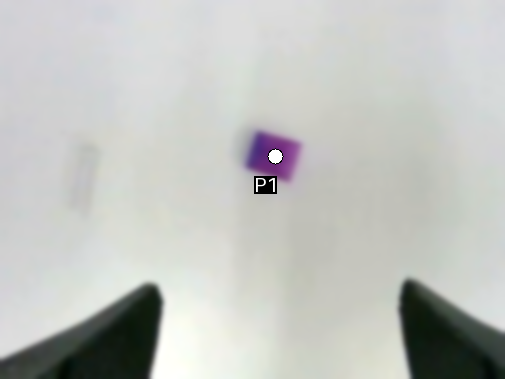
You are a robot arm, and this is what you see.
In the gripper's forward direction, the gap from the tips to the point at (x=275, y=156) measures 15.8cm.
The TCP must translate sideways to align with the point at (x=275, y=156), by 0.2cm to the left.
